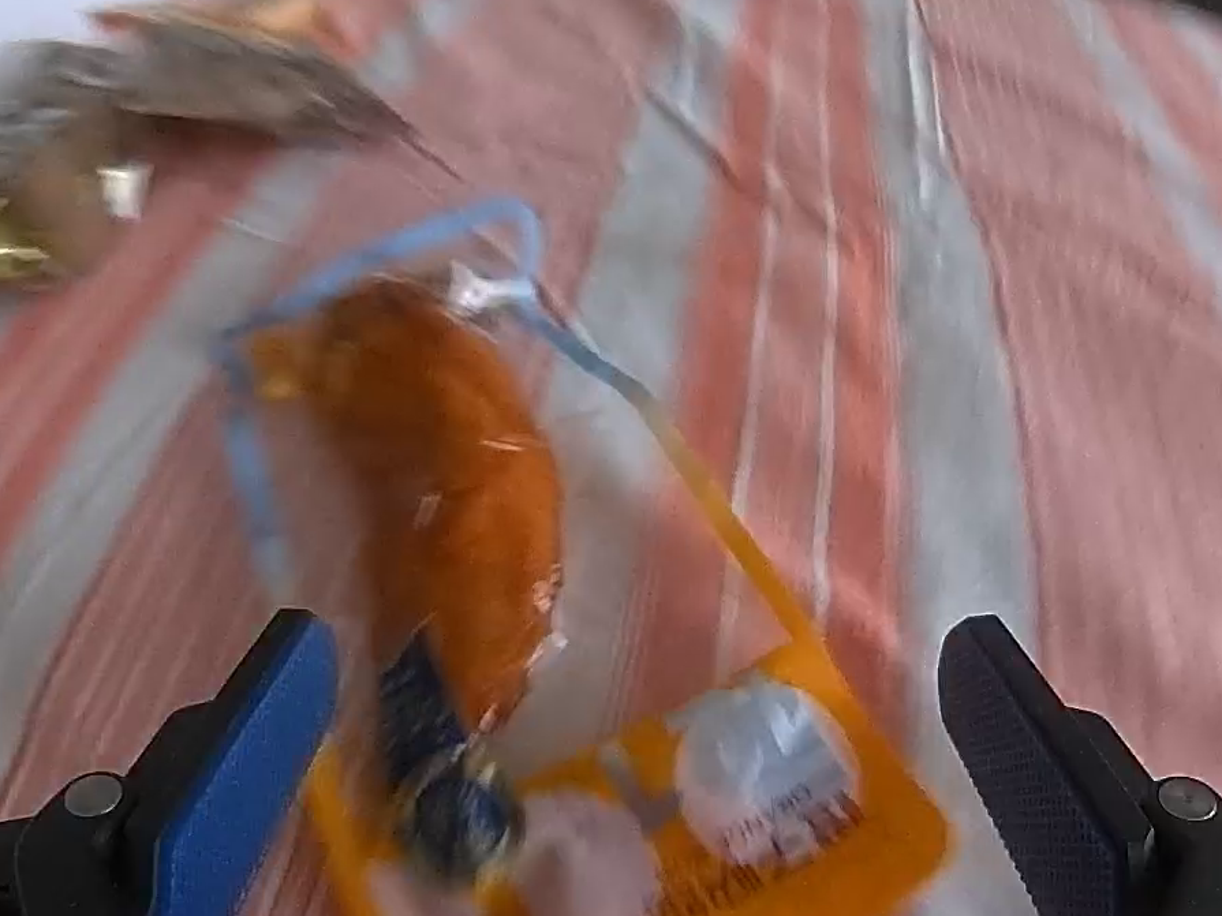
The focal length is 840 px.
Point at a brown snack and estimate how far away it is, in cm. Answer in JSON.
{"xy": [418, 403], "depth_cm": 16.6}
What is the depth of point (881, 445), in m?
0.181
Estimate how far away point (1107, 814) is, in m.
0.065
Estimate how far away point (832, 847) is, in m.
0.120
